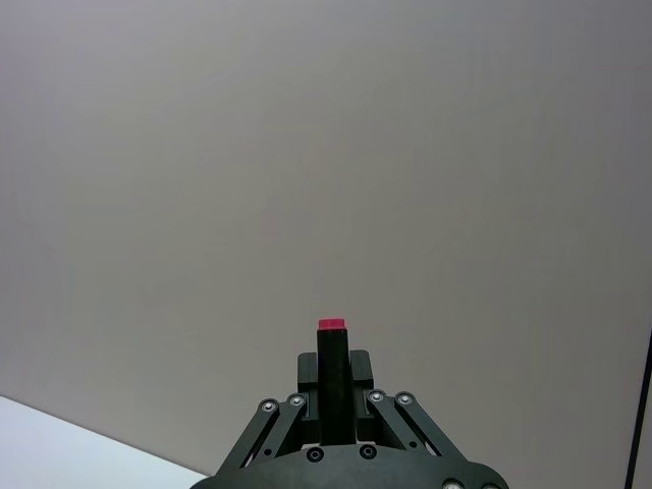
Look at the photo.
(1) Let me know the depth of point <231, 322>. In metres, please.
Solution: 0.423
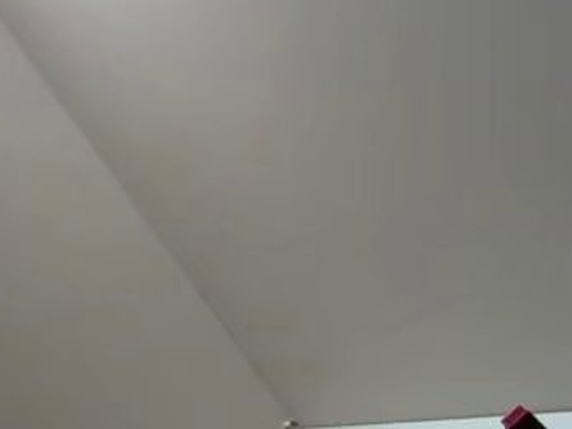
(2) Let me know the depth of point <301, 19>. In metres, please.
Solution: 0.595
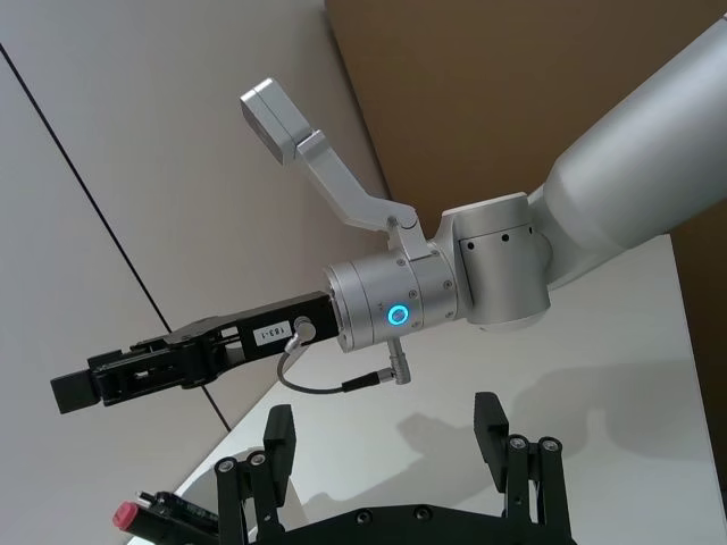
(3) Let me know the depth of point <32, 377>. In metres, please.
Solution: 0.410
